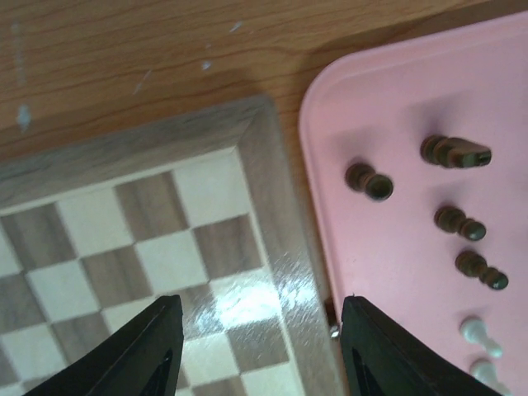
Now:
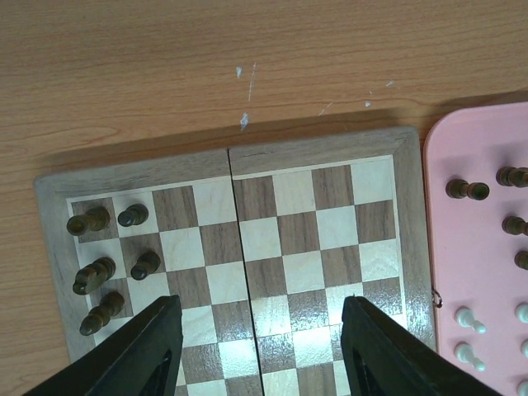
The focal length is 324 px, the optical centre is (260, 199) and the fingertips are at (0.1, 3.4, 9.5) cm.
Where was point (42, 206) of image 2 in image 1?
out of view
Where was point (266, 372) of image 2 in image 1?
out of view
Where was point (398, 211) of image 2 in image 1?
[261, 228]
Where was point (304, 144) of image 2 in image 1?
[93, 149]
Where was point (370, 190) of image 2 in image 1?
[211, 203]
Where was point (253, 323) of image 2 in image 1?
out of view
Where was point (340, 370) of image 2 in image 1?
out of view
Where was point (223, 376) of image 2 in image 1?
out of view
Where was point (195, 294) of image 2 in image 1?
out of view
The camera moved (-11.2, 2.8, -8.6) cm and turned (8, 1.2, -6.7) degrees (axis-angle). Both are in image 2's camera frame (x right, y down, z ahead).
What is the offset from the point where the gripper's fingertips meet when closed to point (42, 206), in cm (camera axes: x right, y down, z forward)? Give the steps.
In image 1: out of view, so can't triangulate
Depth by eye ≈ 23.3 cm
Right of the camera ≈ -15.9 cm
Down from the camera ≈ 0.5 cm
Offset = (right, down, depth) - fingertips = (-15.9, 0.5, 23.3) - (0.1, 3.4, 9.5) = (-16.0, -2.9, 13.8) cm
Is that point where the fingertips would close? no
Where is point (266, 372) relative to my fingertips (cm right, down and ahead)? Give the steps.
In image 1: out of view, so can't triangulate
Depth by eye ≈ 25.2 cm
Right of the camera ≈ 0.4 cm
Down from the camera ≈ 13.6 cm
Offset = (right, down, depth) - fingertips = (0.4, 13.6, 25.2) - (0.1, 3.4, 9.5) = (0.3, 10.2, 15.7) cm
Is that point where the fingertips would close? no
